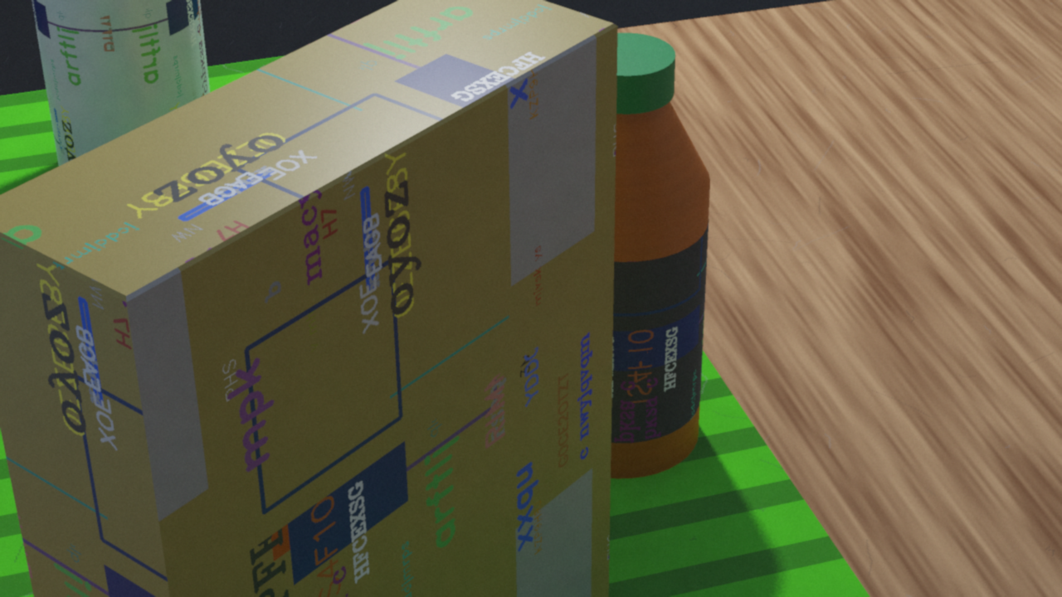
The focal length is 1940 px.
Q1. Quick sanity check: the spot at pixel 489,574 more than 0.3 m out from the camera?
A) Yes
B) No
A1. A) Yes

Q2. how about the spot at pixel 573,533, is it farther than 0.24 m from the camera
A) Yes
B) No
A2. A) Yes

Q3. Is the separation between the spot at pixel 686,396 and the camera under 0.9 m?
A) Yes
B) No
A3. A) Yes

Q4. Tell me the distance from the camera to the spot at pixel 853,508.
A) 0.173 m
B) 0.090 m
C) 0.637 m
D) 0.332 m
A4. C) 0.637 m

